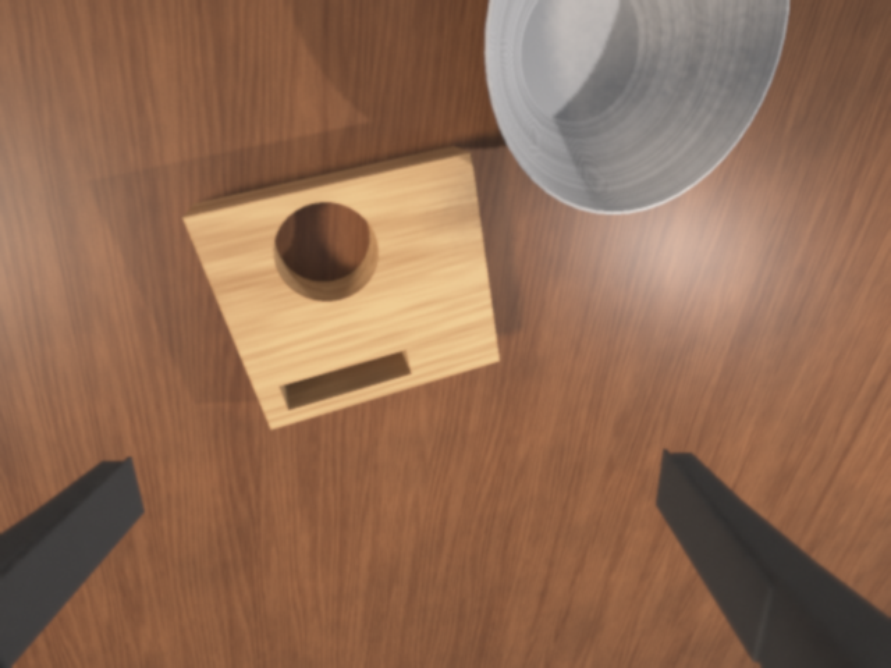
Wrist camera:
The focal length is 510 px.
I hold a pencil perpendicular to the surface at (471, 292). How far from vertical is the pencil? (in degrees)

~0 degrees.

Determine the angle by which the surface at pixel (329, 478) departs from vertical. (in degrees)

~90 degrees.

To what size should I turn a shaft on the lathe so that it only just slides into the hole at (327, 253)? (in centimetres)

~4.2 cm.

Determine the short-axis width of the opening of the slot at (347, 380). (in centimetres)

~1.4 cm.

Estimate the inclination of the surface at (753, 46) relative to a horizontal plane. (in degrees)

~63 degrees.

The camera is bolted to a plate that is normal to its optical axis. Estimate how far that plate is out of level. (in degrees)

~30 degrees.

